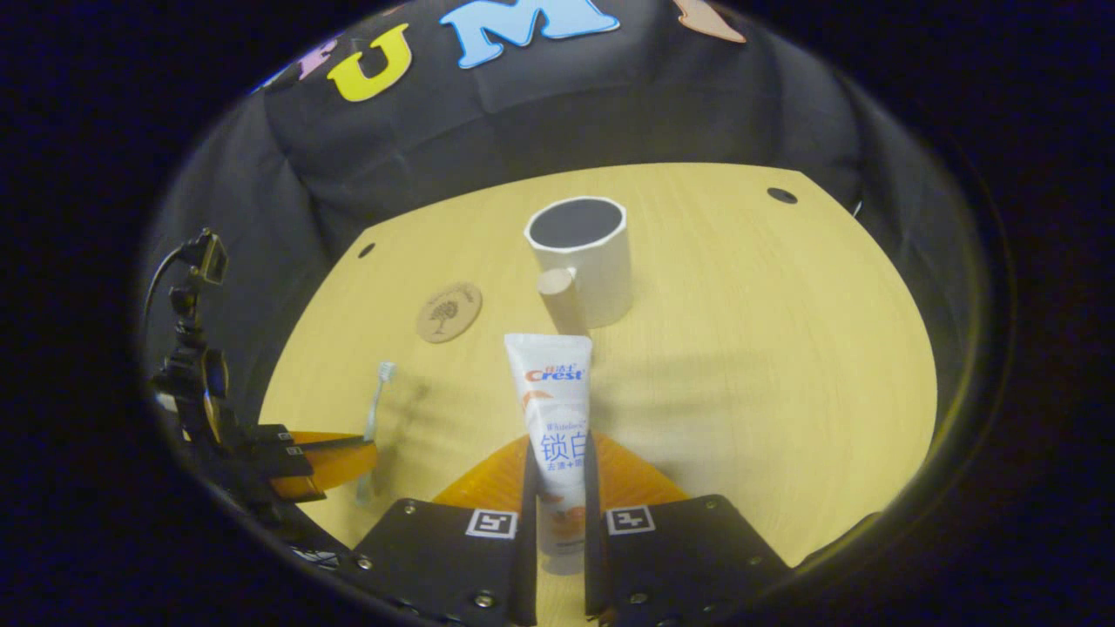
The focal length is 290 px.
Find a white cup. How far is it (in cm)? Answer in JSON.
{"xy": [585, 257], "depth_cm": 17.5}
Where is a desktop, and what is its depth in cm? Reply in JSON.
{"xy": [766, 348], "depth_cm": 18.8}
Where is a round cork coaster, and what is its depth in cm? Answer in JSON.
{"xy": [449, 311], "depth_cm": 30.5}
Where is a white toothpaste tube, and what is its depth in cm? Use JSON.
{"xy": [554, 409], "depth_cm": 12.2}
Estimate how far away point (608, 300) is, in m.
0.216
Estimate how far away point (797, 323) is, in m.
0.189
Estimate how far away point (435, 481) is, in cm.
20.1
